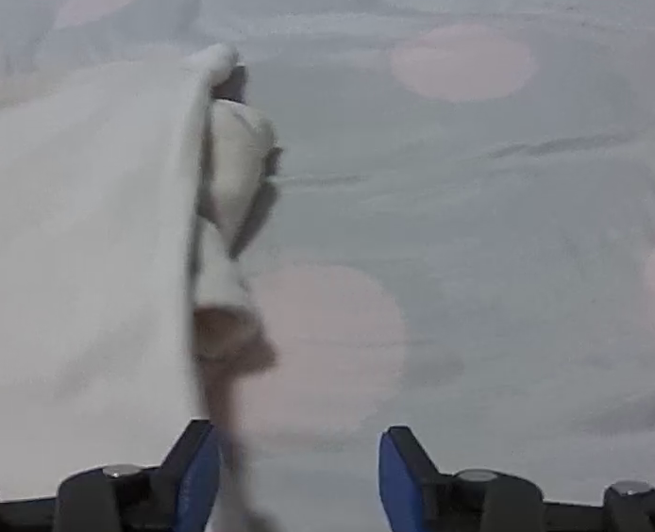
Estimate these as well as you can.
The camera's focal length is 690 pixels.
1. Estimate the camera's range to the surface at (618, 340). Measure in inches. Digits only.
8.3
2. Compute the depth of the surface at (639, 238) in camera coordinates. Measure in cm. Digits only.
24.1
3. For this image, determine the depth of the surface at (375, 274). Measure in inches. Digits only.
9.6
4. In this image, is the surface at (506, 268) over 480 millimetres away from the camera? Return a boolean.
false
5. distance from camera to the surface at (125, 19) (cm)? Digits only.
44.1
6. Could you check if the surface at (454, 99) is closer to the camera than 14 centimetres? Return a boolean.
false
